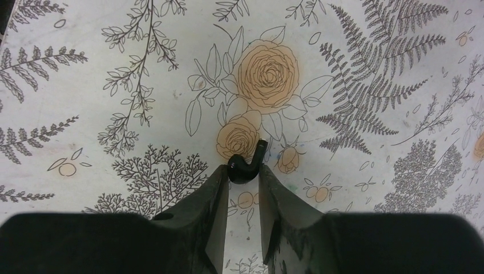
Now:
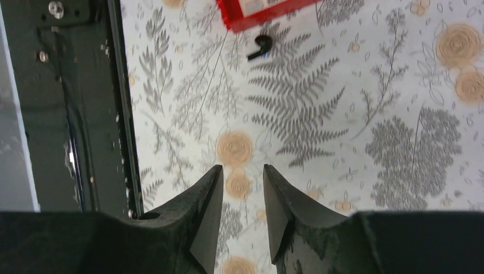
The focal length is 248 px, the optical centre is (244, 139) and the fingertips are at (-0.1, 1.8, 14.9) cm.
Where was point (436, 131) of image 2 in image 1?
[445, 172]
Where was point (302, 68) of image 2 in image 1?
[414, 20]
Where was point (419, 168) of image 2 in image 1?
[413, 202]
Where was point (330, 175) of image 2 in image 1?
[351, 177]
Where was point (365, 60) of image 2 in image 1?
[458, 63]
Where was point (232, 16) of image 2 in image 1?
out of view
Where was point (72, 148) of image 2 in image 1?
out of view
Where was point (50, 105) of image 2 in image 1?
out of view
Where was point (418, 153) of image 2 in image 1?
[422, 187]
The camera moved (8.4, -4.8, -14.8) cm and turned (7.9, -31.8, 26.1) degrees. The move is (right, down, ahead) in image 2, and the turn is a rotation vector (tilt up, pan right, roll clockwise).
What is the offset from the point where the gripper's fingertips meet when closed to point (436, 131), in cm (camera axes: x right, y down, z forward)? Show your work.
Match in image 1: (445, 172)
Lens distortion: small
With the camera's turn undone = (445, 172) rotated by (-7.9, 31.8, -26.1) degrees = (944, -3)
Parallax in x = 944 − 436 = 508 px
Pixels from centre = 944 − 244 = 700 px
Depth = (focal length × move right − pixels from centre × move ahead) / parallax = (248 × 8.4 − 700 × (-14.8)) / 508 = (2083.2 − (-10360)) / 508 = 12443.2 / 508 = 24.5 cm
Right of the camera ≈ 19.3 cm
Down from the camera ≈ -0.9 cm
From the fingertips = (right, down, depth) − fingertips = (19.3, -0.9, 24.5) − (-0.1, 1.8, 14.9) = (19.4, -2.7, 9.6) cm
Between the fingers? no
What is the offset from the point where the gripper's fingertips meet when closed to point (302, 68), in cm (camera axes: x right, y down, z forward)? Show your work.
Match in image 1: (414, 20)
Lens distortion: small
With the camera's turn undone = (414, 20) rotated by (-7.9, 31.8, -26.1) degrees = (584, -147)
Parallax in x = 584 − 302 = 282 px
Pixels from centre = 584 − 244 = 340 px
Depth = (focal length × move right − pixels from centre × move ahead) / parallax = (248 × 8.4 − 340 × (-14.8)) / 282 = (2083.2 − (-5032)) / 282 = 7115.2 / 282 = 25.2 cm
Right of the camera = (x − centre x) × depth / focal length = (302 − 244) × 25.2 / 248 = 5.9 cm
Down from the camera = (y − centre y) × depth / focal length = (68 − 139) × 25.2 / 248 = -7.2 cm
From the fingertips = (right, down, depth) − fingertips = (5.9, -7.2, 25.2) − (-0.1, 1.8, 14.9) = (6.0, -9.0, 10.3) cm
Between the fingers? no
